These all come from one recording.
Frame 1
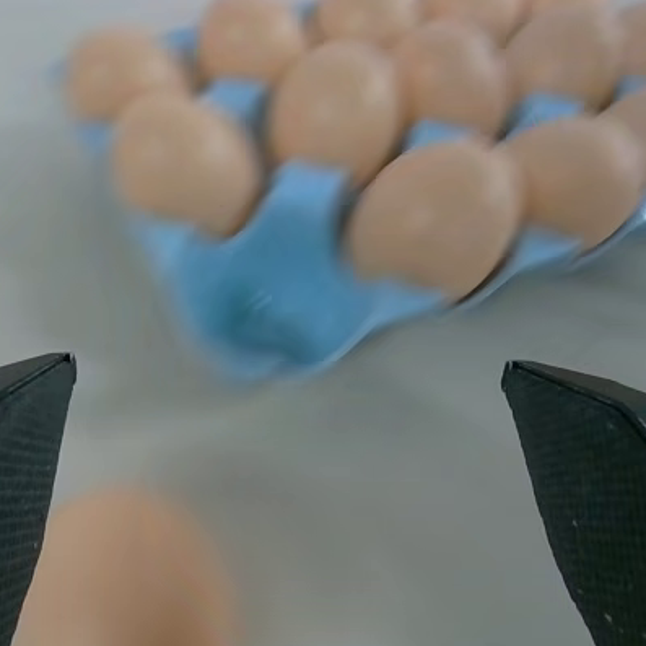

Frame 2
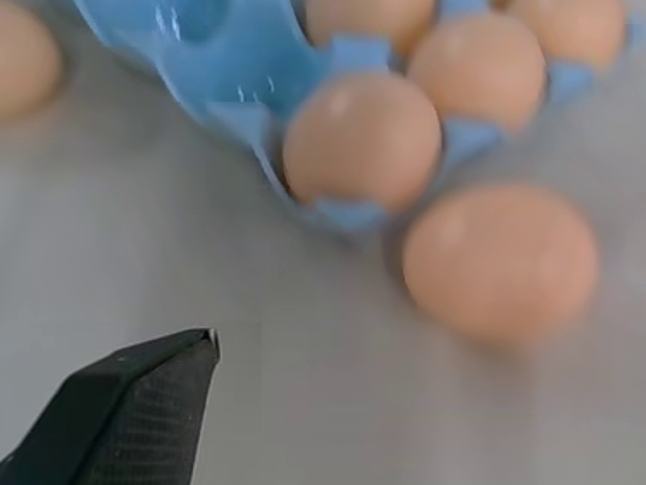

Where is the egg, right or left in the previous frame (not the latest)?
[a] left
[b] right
[b]
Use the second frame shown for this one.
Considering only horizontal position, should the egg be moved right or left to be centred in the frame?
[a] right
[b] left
[b]
